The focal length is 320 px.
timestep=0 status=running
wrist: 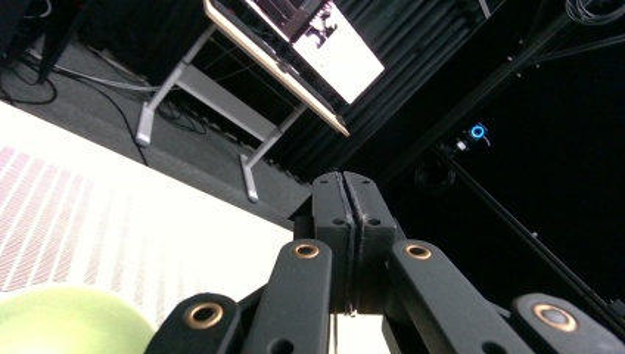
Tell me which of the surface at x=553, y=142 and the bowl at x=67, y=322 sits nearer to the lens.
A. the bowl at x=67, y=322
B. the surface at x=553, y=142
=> A
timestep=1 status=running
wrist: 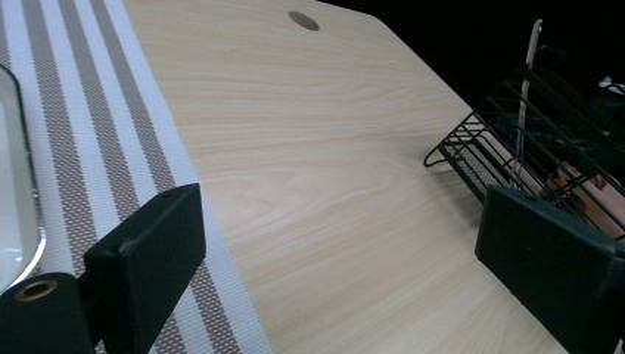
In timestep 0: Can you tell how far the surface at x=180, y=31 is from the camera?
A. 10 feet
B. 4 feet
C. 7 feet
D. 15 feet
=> C
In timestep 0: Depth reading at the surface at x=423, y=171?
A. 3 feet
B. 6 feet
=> B
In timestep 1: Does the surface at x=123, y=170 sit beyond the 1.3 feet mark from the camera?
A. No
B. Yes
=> A
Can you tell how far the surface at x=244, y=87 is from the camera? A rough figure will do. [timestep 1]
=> 1 foot.
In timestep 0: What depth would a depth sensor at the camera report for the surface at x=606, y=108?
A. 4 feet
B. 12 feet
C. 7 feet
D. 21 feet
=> A
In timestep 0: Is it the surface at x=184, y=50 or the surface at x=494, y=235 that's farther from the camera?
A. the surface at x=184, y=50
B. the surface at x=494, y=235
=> A
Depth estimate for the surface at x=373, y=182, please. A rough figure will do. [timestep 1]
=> 1 foot.
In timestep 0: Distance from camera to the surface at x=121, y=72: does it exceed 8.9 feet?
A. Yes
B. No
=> B
